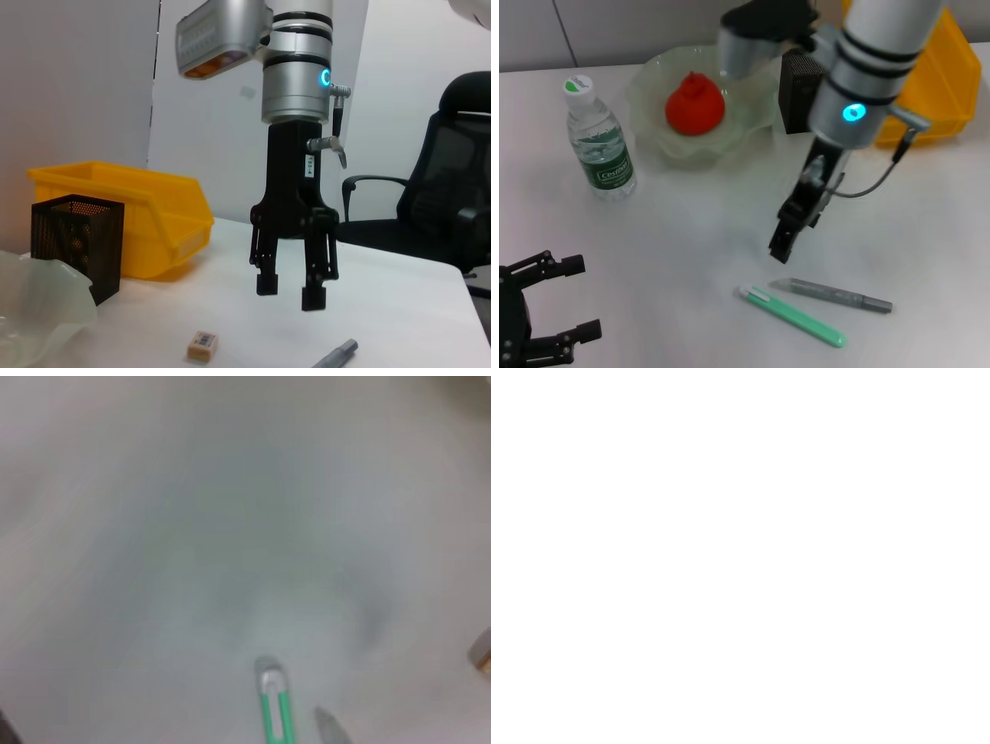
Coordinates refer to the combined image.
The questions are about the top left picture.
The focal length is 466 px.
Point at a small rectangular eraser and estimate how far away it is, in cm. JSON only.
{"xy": [203, 345], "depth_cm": 43.9}
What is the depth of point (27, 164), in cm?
67.4
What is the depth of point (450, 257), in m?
1.819
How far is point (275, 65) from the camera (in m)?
0.396
